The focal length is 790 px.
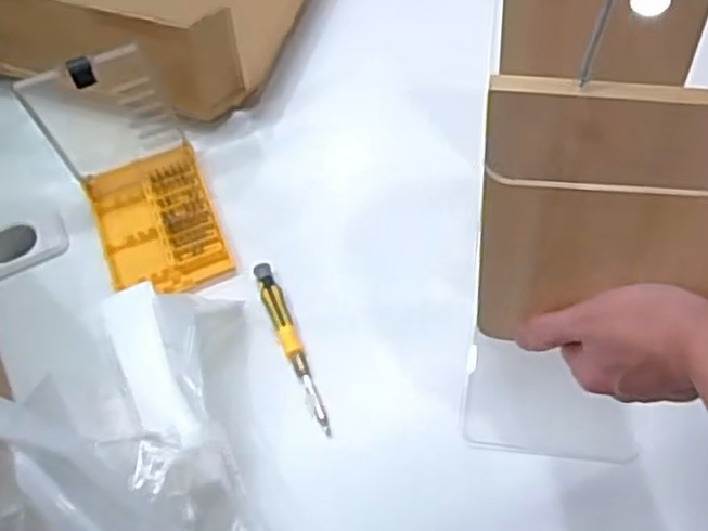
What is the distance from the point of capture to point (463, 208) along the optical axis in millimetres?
786

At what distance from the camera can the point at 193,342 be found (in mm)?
680

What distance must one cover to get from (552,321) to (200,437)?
0.305m

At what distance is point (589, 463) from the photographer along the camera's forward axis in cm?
65.2

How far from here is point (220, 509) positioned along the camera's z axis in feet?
2.031

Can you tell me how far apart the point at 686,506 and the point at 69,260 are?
614 millimetres

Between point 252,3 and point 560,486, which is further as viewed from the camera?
point 252,3

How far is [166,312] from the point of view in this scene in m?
0.727

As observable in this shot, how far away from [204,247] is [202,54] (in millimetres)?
187

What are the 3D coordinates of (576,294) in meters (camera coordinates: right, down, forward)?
(0.138, 0.018, 0.480)

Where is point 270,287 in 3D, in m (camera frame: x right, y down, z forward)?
(-0.076, 0.022, 0.752)

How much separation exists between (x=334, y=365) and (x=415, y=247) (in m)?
0.143

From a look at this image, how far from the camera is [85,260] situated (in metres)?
0.811

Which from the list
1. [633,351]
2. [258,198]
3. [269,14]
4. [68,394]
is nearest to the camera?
[633,351]

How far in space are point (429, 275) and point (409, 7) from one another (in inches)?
14.62

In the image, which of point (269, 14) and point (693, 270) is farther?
point (269, 14)

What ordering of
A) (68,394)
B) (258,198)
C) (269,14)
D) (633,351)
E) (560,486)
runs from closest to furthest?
(633,351) → (560,486) → (68,394) → (258,198) → (269,14)

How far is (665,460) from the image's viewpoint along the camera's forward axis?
2.089 ft

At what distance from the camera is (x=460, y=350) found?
71.1 cm

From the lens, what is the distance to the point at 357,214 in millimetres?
792

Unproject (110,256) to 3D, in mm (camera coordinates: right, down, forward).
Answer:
(-232, -7, 795)

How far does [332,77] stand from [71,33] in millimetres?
263
